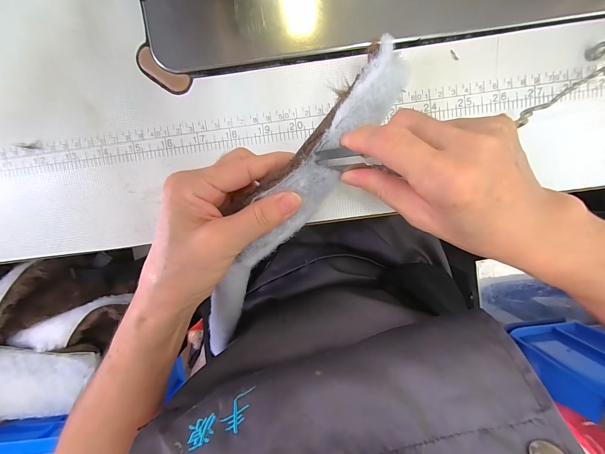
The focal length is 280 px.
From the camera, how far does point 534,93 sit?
20.4 cm

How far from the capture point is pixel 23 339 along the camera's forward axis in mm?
312

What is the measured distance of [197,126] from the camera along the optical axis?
212 millimetres

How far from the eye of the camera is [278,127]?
0.695 feet

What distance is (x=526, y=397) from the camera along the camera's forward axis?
148 mm

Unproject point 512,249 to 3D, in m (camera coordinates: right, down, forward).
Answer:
(0.117, 0.013, 0.154)

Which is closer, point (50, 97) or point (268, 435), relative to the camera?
point (268, 435)

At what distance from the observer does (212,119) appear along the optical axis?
0.212 metres

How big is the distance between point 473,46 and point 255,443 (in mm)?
296

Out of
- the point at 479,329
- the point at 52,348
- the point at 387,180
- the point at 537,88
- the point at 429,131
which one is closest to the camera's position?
the point at 429,131

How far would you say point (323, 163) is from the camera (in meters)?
0.175

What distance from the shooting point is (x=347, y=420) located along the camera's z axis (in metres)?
0.152

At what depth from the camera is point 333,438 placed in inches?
5.83

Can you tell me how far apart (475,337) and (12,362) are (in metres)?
0.446

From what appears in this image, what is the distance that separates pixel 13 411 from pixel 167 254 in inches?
13.53

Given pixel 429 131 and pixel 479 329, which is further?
pixel 479 329

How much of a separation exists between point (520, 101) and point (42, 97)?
372 mm

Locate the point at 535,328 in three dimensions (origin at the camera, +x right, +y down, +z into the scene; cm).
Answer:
(41.1, 17.8, 48.5)

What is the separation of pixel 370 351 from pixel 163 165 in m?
0.203

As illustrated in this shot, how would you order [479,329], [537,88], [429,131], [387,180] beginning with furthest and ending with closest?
[537,88], [479,329], [387,180], [429,131]

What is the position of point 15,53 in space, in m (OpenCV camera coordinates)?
(-0.226, -0.136, 0.216)

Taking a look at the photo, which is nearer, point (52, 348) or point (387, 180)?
point (387, 180)

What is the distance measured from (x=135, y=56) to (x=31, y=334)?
1.060 ft
